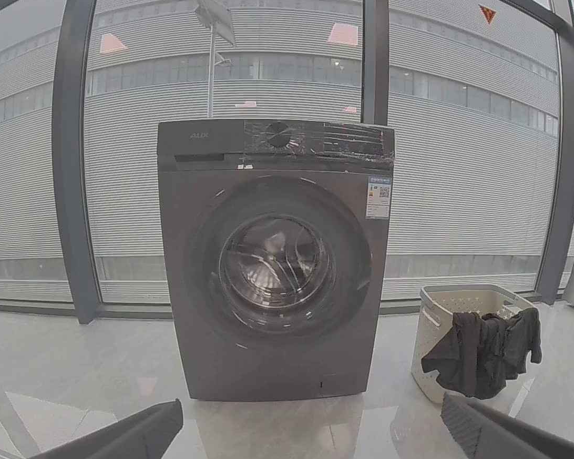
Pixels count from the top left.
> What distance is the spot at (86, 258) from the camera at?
about 126.8 centimetres
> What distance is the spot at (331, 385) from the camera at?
about 76.3 centimetres
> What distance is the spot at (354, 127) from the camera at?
about 63.8 centimetres
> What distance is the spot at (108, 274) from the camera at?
about 133.4 centimetres
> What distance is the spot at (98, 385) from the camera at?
about 78.4 centimetres
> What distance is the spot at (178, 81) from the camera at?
about 119.6 centimetres
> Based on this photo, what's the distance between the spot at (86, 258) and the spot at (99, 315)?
about 31.6 centimetres
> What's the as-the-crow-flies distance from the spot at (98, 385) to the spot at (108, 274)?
about 69.4 centimetres
